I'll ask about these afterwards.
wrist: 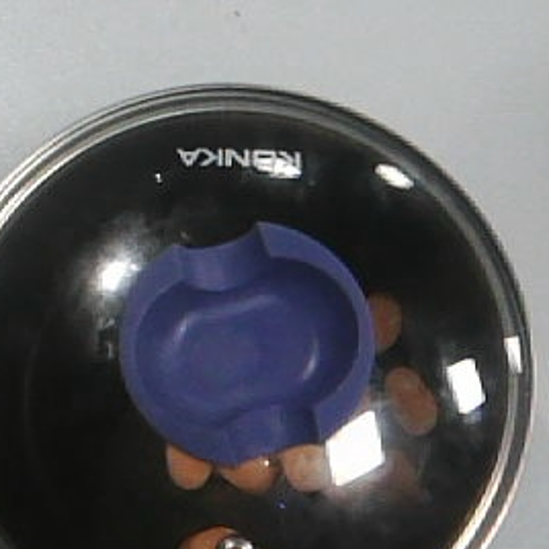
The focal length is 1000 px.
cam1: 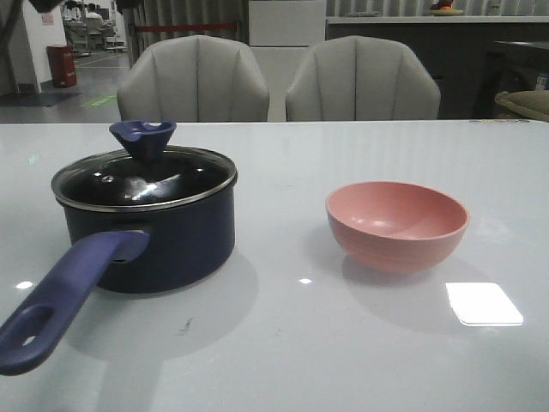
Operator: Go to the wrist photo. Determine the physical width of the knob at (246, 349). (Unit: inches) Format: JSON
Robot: {"estimate_in": 2.4}
